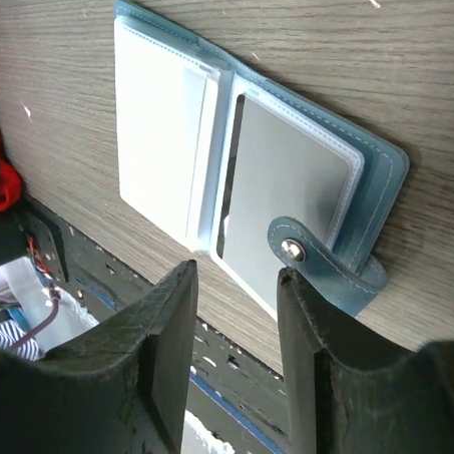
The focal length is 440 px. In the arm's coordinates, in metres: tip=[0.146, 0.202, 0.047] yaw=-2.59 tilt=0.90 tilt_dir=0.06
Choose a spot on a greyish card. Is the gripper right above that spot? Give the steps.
Greyish card: at (292, 172)
Going straight down, the gripper lands at: (274, 250)
Gap right in the picture ≈ 0.000 m
Gap up in the picture ≈ 0.028 m
Picture right, in the arm's axes = (cos(yaw), sin(yaw)) = (cos(-2.59), sin(-2.59)) = (-0.852, -0.524)
Picture up, in the arm's axes = (-sin(yaw), cos(yaw)) = (0.524, -0.852)
Move = gap right × picture right + gap up × picture up = 0.000 × (-0.852, -0.524) + 0.028 × (0.524, -0.852) = (0.015, -0.024) m
Goal = tip + move = (0.146, 0.202) + (0.015, -0.024) = (0.161, 0.178) m
Length of the move = √(0.015² + (-0.024)²) = 0.028 m
Lined up (within 0.02 m)? 0.028 ≥ 0.02, so no
